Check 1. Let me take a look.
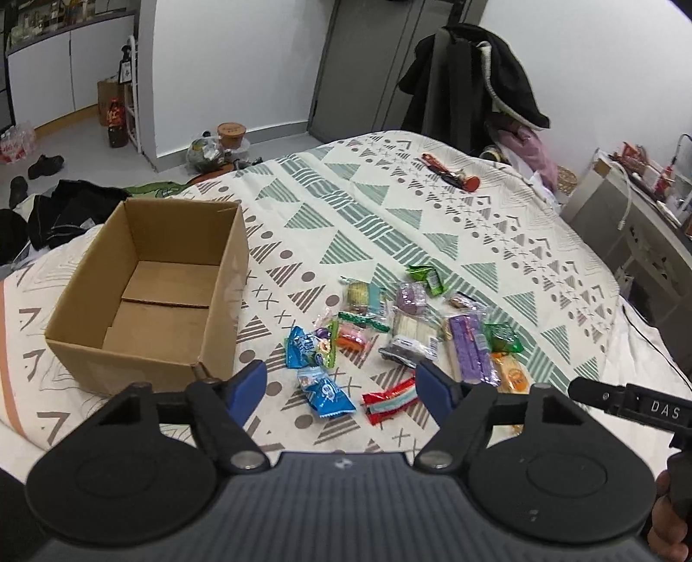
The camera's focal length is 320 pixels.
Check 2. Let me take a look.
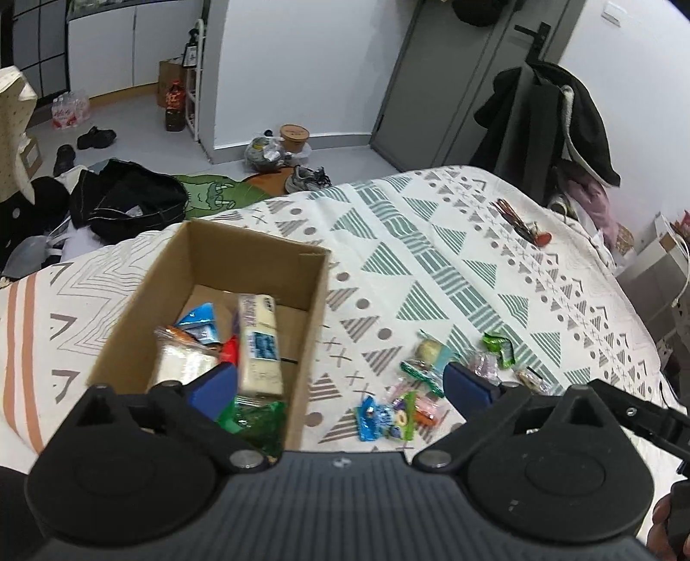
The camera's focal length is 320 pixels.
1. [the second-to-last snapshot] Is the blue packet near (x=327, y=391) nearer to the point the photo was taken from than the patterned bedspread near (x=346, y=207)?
Yes.
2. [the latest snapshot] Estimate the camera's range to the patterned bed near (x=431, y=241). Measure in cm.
Around 52.3 cm.
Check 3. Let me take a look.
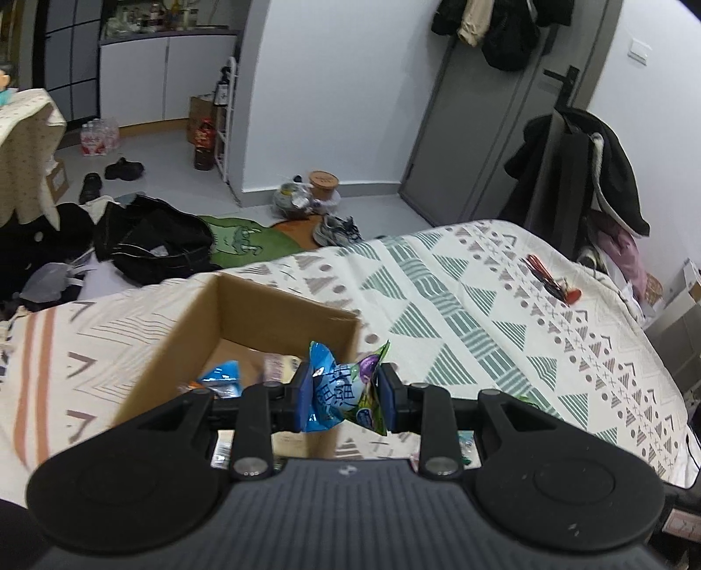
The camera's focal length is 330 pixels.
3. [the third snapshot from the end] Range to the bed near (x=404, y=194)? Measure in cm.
Around 60.1 cm.
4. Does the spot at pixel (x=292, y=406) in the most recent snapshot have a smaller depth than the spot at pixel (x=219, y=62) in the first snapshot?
Yes.
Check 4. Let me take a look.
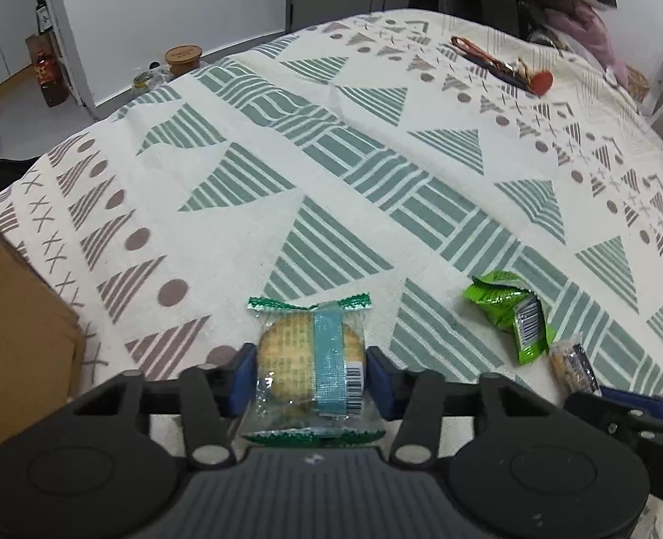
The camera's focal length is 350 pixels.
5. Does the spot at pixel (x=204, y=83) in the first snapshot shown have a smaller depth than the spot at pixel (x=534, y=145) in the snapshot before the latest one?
No.
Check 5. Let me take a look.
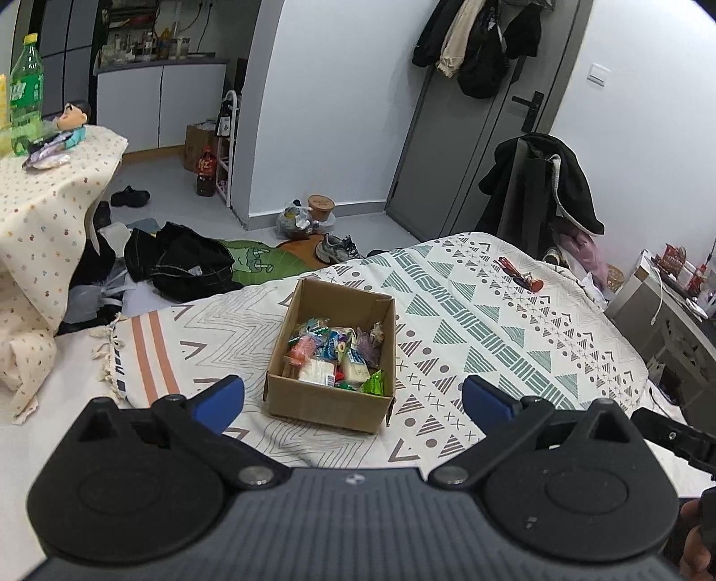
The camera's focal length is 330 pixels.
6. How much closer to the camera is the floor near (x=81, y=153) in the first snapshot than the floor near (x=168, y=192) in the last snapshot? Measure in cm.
45.5 cm.
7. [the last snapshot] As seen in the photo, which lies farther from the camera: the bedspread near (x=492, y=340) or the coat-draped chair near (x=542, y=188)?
The coat-draped chair.
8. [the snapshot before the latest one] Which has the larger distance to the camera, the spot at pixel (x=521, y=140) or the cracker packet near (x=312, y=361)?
The spot at pixel (x=521, y=140).
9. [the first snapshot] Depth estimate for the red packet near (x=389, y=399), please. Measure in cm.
Around 29.1 cm.
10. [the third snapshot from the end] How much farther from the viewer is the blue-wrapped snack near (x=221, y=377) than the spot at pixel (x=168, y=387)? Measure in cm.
Around 4.4 cm.
